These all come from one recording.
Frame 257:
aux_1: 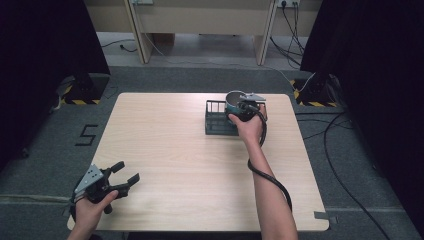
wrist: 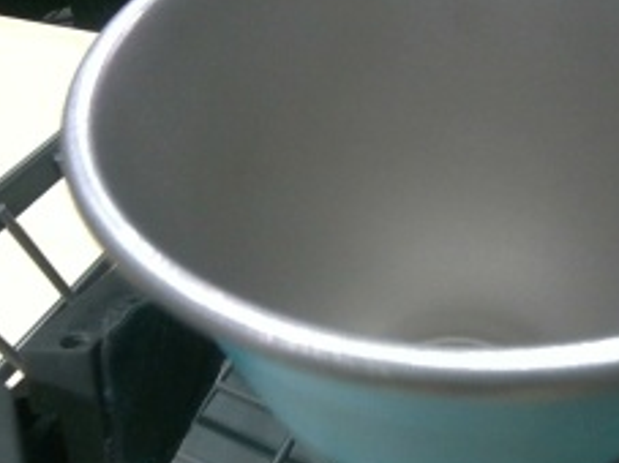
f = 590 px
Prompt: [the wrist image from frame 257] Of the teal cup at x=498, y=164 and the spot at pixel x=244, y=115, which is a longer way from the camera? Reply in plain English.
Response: From the camera's viewpoint, the farther of the teal cup at x=498, y=164 and the spot at pixel x=244, y=115 is the teal cup at x=498, y=164.

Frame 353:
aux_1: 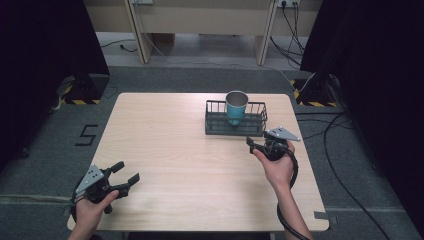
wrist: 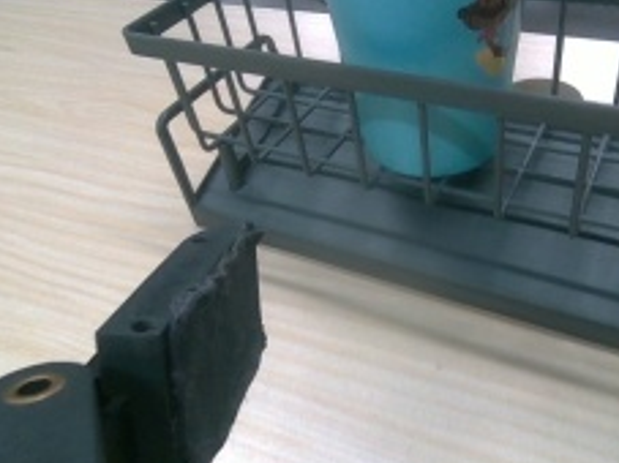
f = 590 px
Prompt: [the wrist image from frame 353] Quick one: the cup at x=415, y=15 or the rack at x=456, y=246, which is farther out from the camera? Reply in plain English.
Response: Between the rack at x=456, y=246 and the cup at x=415, y=15, the more distant from the lens is the rack.

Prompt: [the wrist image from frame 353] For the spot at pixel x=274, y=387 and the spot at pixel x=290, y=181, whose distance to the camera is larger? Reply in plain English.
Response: Of the spot at pixel x=274, y=387 and the spot at pixel x=290, y=181, the camera is farther from the spot at pixel x=290, y=181.

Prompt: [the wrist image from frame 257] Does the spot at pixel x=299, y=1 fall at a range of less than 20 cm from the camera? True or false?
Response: True.

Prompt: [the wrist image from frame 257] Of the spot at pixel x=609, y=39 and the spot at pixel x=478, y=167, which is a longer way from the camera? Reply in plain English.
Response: Of the spot at pixel x=609, y=39 and the spot at pixel x=478, y=167, the one farther from the camera is the spot at pixel x=478, y=167.

